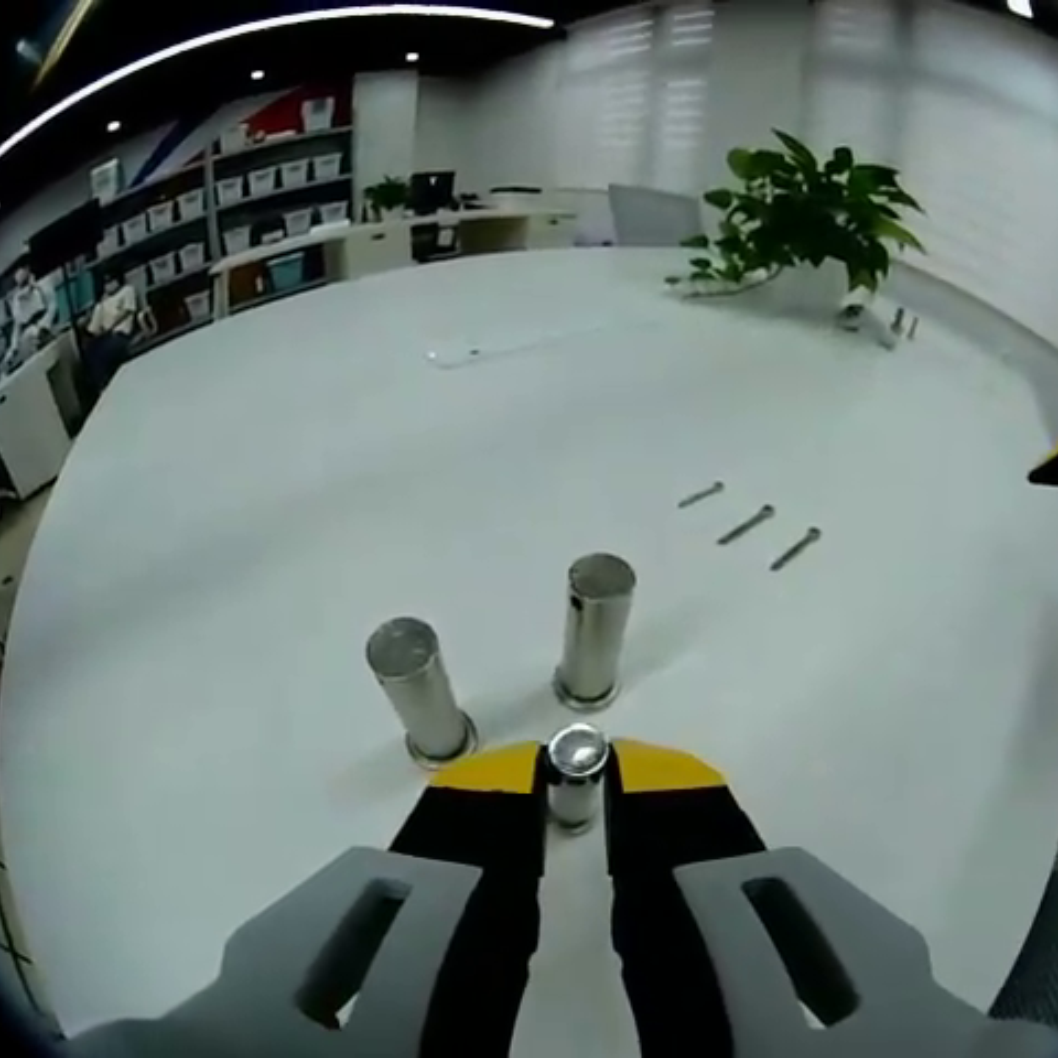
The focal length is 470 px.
Where should a text box go to avoid covering the metal pin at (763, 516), left or right?
left

Sorting objects by depth in ascending order, with depth measured from the camera, which comes first, the potted plant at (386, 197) or the metal pin?
the metal pin

In the image, which direction should the metal pin be nudged to increase its distance from the potted plant, left or right?
right

Is it correct to say that the potted plant sits nearer to the camera than the metal pin?
no

If pixel rows were numbered from the bottom of the photo upward, which of the metal pin or the potted plant would sit on a higher-numbered row?
the potted plant

